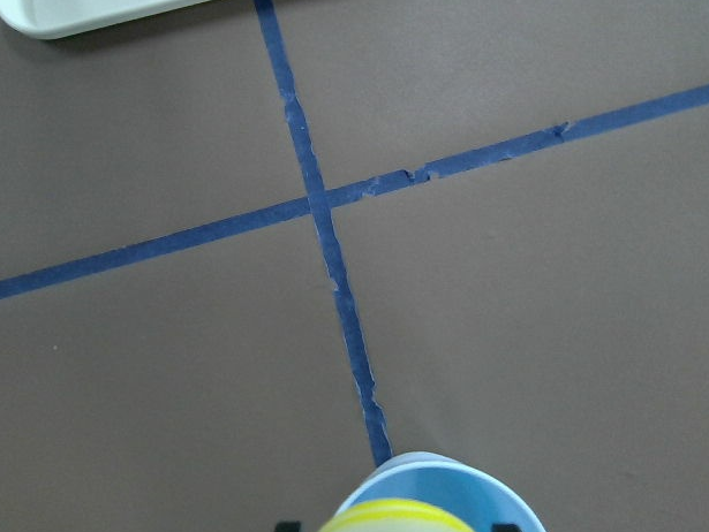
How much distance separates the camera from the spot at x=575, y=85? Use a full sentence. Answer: The spot at x=575, y=85 is at a depth of 277 mm.
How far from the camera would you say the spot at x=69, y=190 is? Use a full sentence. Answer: In this image, the depth of the spot at x=69, y=190 is roughly 289 mm.
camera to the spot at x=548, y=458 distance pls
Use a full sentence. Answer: As far as I can tell, the spot at x=548, y=458 is 249 mm from the camera.
